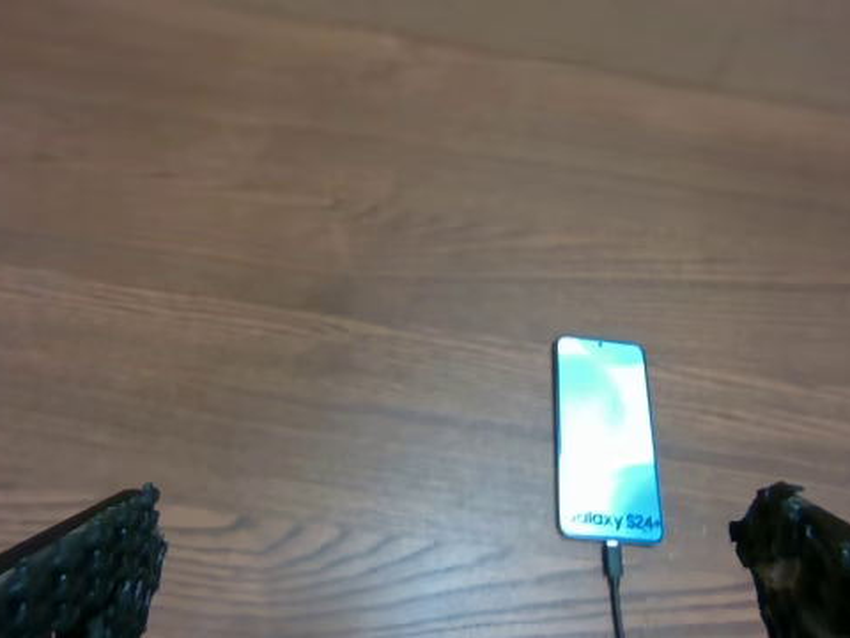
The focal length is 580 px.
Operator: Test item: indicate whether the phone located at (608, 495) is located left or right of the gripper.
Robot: Right
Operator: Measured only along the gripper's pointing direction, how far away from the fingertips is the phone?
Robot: 24.8 centimeters
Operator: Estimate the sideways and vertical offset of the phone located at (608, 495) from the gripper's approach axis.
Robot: 12.5 centimeters to the right and 22.5 centimeters down
